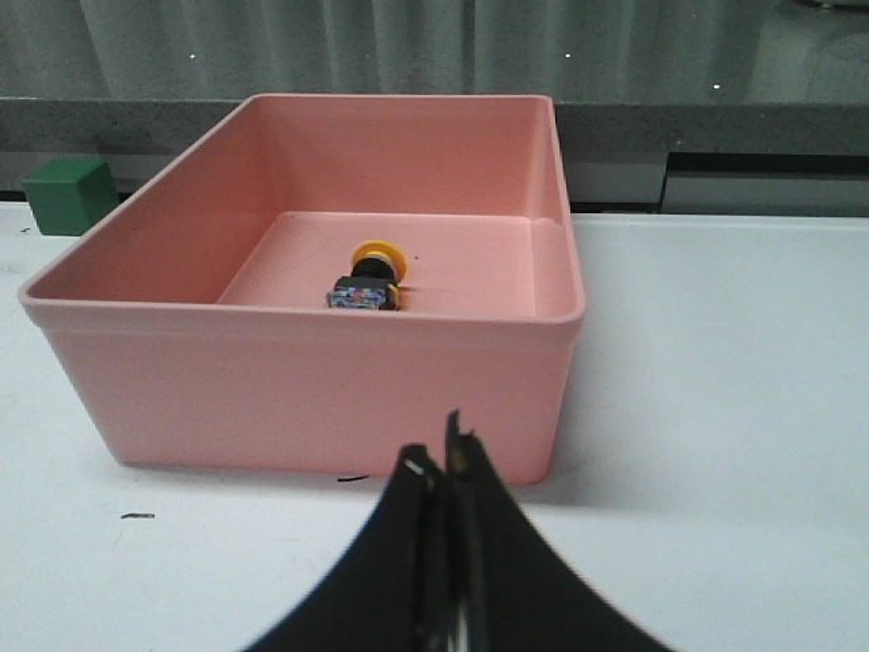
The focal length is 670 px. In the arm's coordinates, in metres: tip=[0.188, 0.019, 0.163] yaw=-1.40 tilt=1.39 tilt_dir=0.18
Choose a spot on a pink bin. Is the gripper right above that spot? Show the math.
Pink bin: pixel (200, 345)
Spot straight below the gripper: below the image
Offset right in the image: about -0.103 m
Offset up in the image: about 0.150 m
Image right, in the arm's axes = (cos(yaw), sin(yaw)) = (cos(-1.40), sin(-1.40)) = (0.170, -0.985)
Image up, in the arm's axes = (-sin(yaw), cos(yaw)) = (0.985, 0.170)
Move = offset right * image right + offset up * image up = -0.103 * (0.170, -0.985) + 0.150 * (0.985, 0.170) = (0.130, 0.127) m
New position = tip + move = (0.188, 0.019) + (0.130, 0.127) = (0.318, 0.146) m
Distance to move = sqrt(0.130^2 + 0.127^2) = 0.182 m
Lined up (within 0.02 m)? 0.182 >= 0.02, so no
